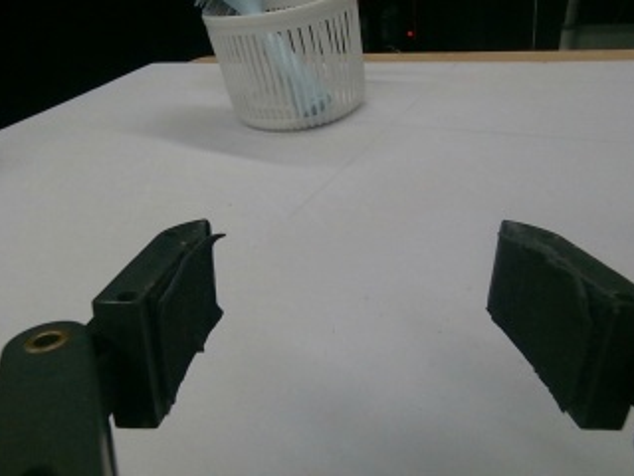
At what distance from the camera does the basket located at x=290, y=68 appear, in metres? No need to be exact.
about 0.33 m
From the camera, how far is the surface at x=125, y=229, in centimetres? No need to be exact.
about 29 cm
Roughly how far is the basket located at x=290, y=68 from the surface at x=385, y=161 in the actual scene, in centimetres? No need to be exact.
about 11 cm
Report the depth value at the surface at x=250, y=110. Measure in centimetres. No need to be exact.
about 37 cm
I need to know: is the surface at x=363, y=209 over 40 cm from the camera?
no
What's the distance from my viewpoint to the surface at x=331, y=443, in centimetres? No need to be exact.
about 15 cm
